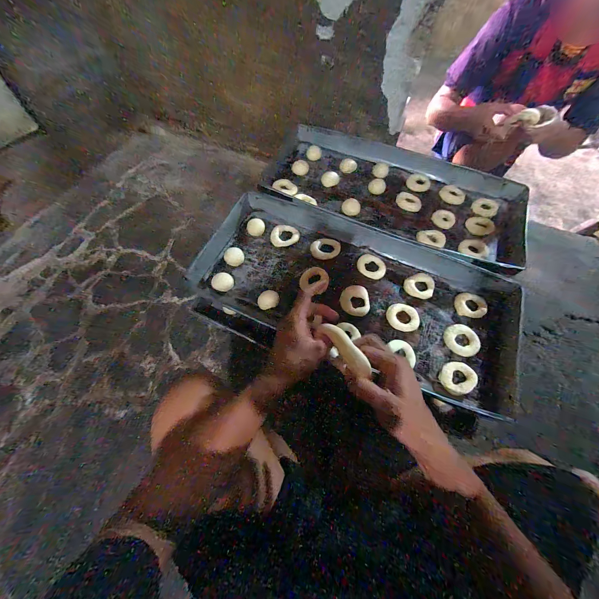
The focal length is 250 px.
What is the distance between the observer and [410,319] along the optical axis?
664mm

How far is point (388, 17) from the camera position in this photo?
70.3 cm

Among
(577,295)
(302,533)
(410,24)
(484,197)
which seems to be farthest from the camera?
(577,295)

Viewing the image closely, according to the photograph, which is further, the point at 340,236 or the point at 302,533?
the point at 340,236

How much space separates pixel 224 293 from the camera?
0.700 m

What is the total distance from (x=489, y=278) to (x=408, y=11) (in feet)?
2.429

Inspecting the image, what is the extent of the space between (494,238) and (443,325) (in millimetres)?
382

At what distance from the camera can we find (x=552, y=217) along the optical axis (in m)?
1.988

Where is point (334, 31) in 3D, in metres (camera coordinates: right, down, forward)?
(0.104, -0.789, 0.752)

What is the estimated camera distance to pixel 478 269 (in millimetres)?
700

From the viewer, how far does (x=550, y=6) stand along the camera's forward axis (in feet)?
2.370

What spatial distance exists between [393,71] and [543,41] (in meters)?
0.435

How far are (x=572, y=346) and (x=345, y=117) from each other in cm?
93.0

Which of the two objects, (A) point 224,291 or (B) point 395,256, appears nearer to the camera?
(A) point 224,291

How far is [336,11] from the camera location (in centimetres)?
71.8

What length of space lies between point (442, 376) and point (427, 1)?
946mm

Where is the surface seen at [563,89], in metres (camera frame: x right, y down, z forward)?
(0.822, -0.655, 0.794)

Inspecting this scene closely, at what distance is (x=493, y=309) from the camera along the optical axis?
660mm

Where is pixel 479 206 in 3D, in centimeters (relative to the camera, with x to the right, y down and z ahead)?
(60.0, -30.9, 85.0)

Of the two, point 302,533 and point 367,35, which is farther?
point 367,35

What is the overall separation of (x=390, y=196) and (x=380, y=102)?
0.312 metres

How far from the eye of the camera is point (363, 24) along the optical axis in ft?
2.391

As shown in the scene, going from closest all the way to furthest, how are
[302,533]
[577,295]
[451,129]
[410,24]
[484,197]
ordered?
[302,533], [410,24], [484,197], [451,129], [577,295]
